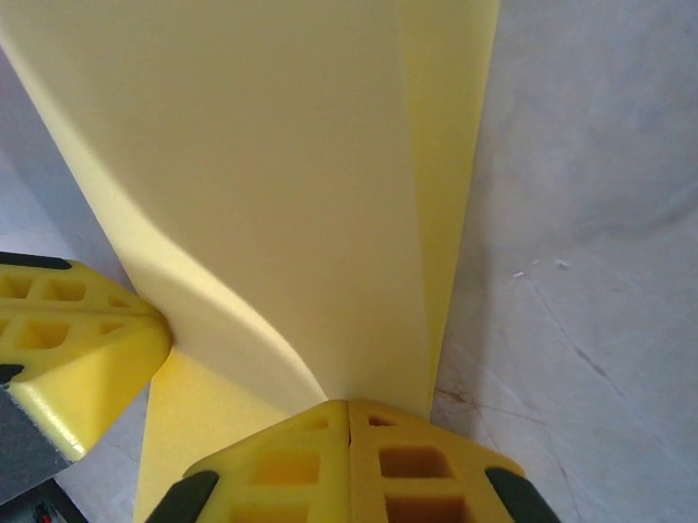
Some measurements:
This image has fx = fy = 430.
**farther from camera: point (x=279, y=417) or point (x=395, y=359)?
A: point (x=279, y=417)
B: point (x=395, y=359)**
A

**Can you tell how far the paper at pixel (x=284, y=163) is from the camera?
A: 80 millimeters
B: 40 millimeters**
A

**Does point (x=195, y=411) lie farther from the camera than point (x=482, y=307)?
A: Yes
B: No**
A

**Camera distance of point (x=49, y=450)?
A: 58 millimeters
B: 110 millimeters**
B

